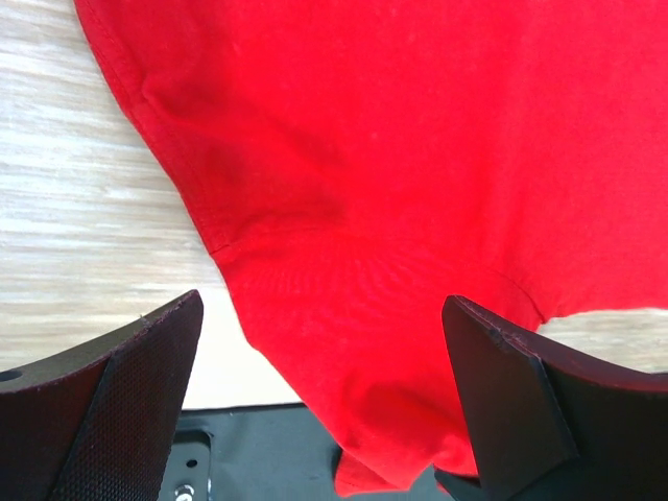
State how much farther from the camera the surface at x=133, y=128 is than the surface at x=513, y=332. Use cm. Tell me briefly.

The surface at x=133, y=128 is farther by 6.1 cm.

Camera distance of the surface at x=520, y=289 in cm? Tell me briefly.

25.9 cm from the camera.

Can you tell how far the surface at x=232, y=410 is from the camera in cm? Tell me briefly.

Roughly 23.1 cm.

